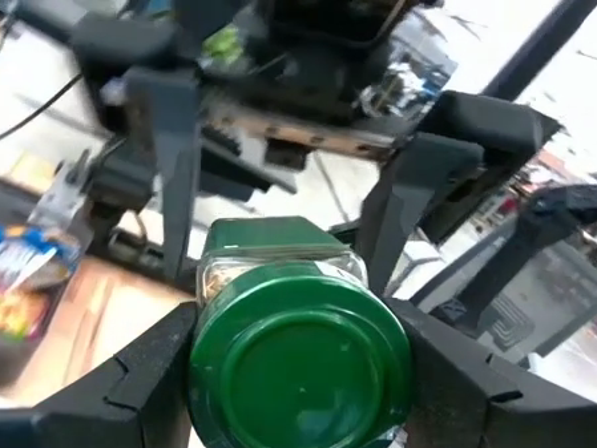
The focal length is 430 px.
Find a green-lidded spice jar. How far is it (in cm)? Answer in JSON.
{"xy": [299, 379], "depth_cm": 8.4}
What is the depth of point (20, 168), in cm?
66.9
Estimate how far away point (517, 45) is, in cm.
48.9
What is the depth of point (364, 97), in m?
0.180
